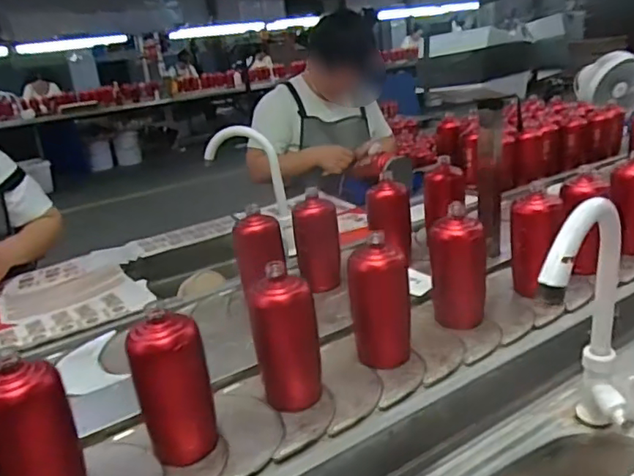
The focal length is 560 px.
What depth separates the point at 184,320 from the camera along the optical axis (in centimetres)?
61.5

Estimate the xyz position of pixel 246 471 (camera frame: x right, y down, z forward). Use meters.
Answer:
(-0.078, 0.258, 0.614)

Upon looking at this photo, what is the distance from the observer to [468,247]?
808 millimetres

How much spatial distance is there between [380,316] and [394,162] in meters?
0.840

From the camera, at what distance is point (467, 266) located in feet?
2.676

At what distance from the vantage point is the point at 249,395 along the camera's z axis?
28.46 inches

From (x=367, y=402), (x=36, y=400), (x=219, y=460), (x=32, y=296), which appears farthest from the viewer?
(x=32, y=296)

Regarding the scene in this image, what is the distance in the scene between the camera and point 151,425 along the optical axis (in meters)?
0.623

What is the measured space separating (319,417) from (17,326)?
66.2cm

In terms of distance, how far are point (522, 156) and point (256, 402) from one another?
1.149m

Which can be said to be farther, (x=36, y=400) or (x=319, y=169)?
(x=319, y=169)

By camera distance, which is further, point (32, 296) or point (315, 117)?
point (315, 117)

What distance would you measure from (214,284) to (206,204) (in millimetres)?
685

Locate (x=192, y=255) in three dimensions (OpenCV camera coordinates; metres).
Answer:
(-0.317, 0.046, 1.412)

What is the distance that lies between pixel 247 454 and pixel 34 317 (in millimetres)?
626

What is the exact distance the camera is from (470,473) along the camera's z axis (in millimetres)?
620

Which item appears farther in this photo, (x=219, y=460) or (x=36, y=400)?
(x=219, y=460)

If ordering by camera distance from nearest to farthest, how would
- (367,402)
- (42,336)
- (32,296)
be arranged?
(367,402) < (42,336) < (32,296)

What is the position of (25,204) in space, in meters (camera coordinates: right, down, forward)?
(-0.712, -0.082, 1.359)

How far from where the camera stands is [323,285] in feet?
3.364

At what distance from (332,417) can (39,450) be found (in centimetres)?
32.4

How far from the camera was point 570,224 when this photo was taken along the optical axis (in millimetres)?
501

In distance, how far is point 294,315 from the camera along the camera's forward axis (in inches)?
26.49
